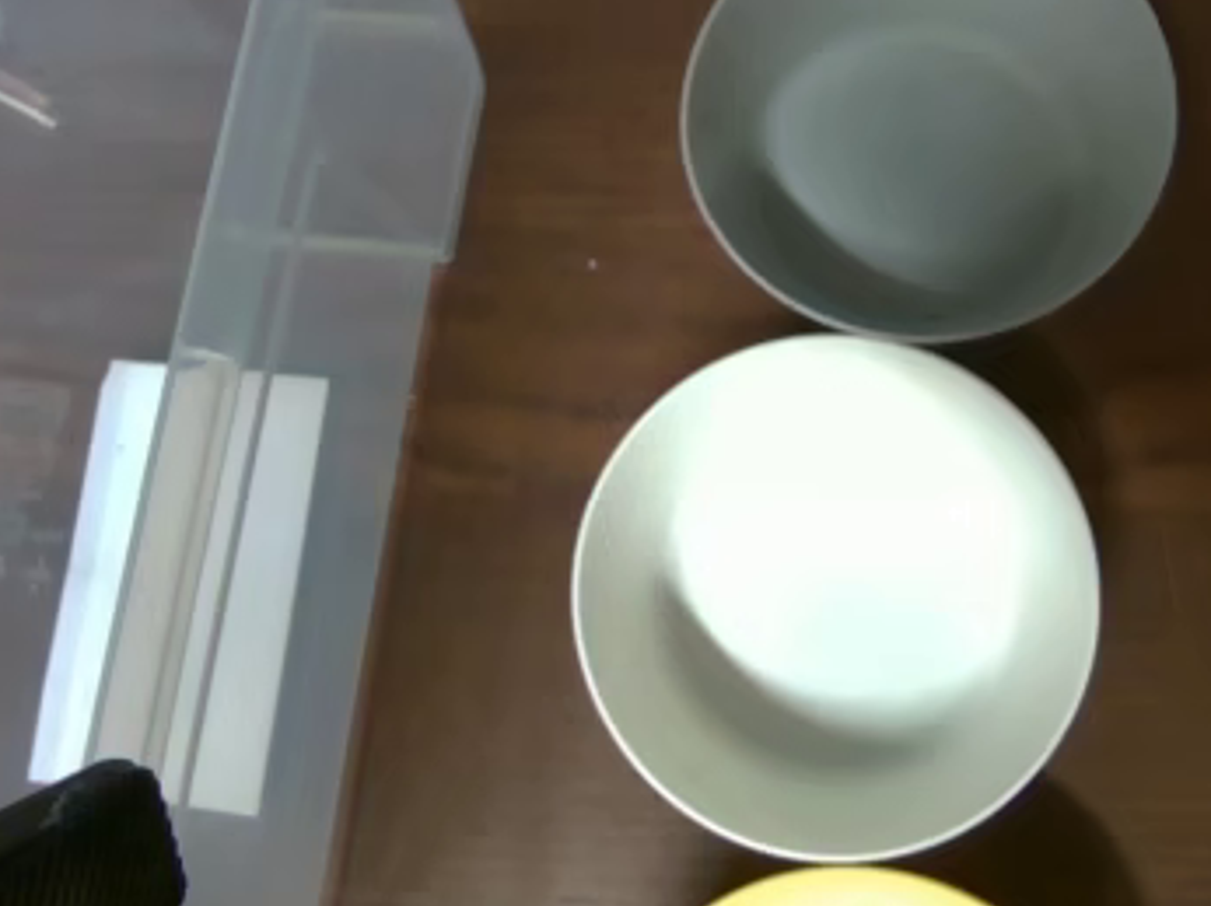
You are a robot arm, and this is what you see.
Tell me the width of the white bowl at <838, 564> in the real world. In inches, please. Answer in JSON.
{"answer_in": 4.7}
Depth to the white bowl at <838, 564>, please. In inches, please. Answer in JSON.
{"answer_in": 11.9}
